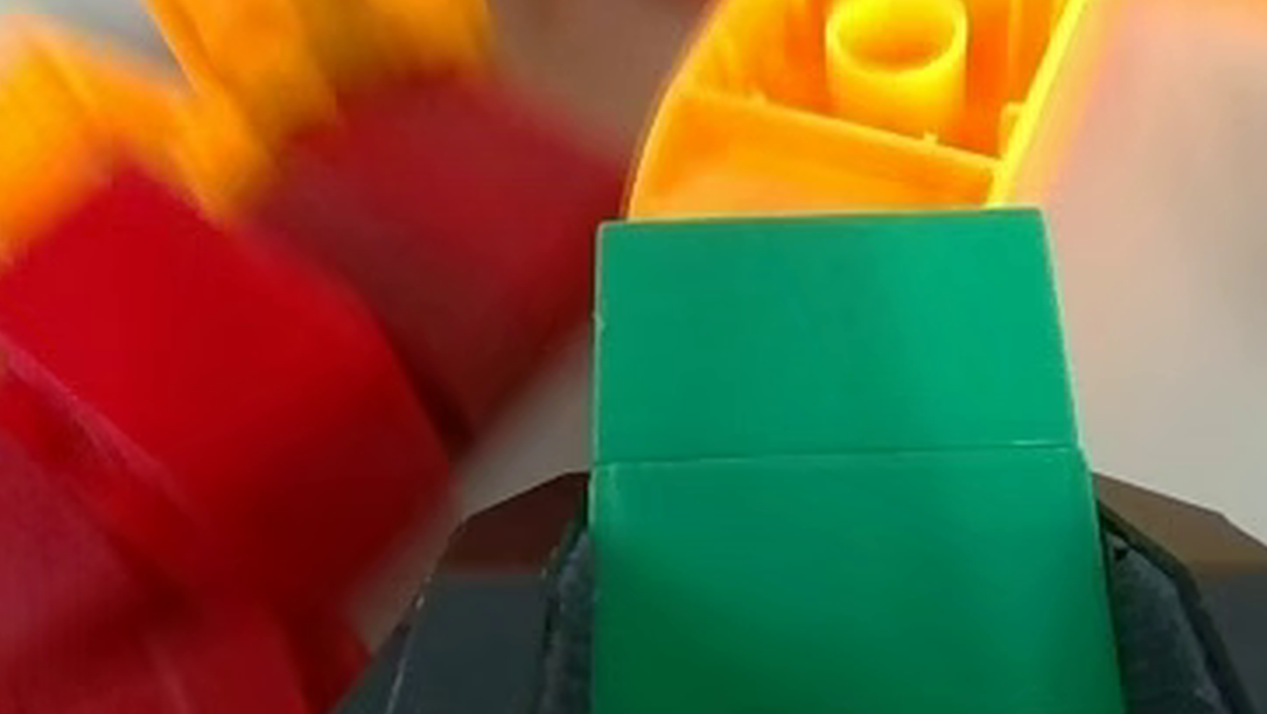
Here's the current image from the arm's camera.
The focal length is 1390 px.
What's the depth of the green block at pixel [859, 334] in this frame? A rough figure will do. The green block at pixel [859, 334] sits about 0.09 m away.
